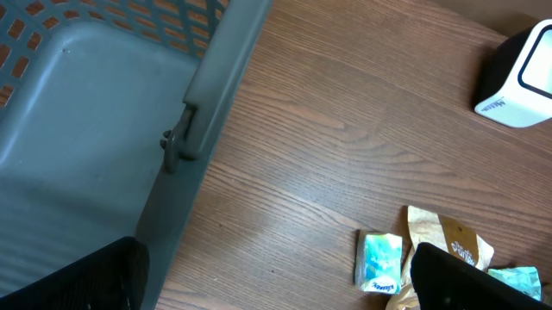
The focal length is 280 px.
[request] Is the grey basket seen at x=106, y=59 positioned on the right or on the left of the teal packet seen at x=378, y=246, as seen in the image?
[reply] Left.
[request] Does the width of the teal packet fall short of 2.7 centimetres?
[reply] No.
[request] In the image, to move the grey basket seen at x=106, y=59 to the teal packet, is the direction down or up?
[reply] Down.
